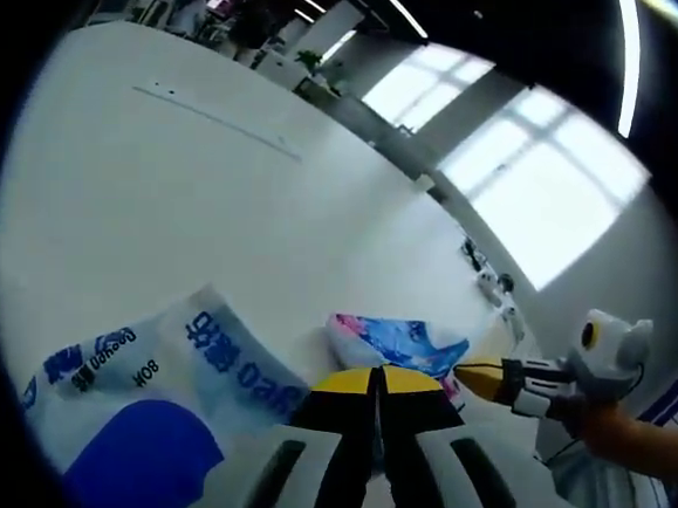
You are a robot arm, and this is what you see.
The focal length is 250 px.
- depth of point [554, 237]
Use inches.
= 58.8
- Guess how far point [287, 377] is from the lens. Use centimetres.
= 9.9
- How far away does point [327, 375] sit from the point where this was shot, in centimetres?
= 14.4
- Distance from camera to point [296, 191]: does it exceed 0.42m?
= no
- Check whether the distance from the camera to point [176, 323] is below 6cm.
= no
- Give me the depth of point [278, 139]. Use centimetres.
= 35.1
